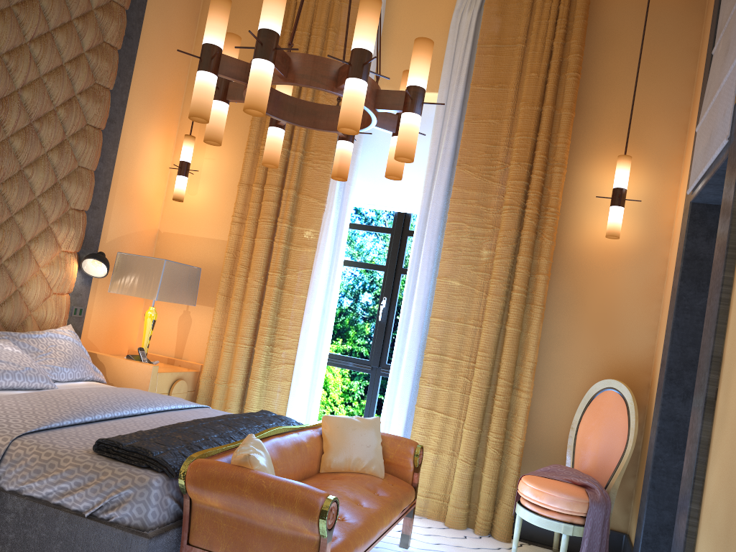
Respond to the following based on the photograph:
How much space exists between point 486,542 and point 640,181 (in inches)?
101

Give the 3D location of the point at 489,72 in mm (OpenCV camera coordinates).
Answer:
(850, -1524, 4473)

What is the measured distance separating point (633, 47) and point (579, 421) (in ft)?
8.37

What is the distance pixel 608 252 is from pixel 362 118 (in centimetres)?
210

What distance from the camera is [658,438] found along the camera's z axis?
3321 mm

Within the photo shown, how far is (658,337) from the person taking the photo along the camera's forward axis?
13.4 feet

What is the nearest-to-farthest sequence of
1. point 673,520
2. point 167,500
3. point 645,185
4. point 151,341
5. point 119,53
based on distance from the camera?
point 167,500, point 673,520, point 645,185, point 119,53, point 151,341

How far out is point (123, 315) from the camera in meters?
5.09

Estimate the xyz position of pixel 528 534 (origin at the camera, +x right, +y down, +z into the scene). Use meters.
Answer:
(1.06, 1.62, 4.21)

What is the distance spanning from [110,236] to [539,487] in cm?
350

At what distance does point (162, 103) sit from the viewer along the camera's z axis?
16.9 ft

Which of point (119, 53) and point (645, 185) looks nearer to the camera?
point (645, 185)

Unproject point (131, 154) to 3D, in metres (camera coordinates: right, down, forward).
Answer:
(-1.82, -1.04, 4.89)

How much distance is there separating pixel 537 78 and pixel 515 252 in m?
1.19

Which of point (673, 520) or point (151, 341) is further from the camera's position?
point (151, 341)

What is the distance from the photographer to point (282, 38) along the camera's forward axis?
4987mm

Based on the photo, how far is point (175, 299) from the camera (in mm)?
4659

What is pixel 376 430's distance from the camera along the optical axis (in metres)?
3.60

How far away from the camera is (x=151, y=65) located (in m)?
4.96

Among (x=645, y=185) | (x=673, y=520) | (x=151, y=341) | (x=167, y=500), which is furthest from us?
(x=151, y=341)

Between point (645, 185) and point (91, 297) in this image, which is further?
point (91, 297)

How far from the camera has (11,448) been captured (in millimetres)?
2549

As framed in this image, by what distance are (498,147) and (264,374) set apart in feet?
7.67
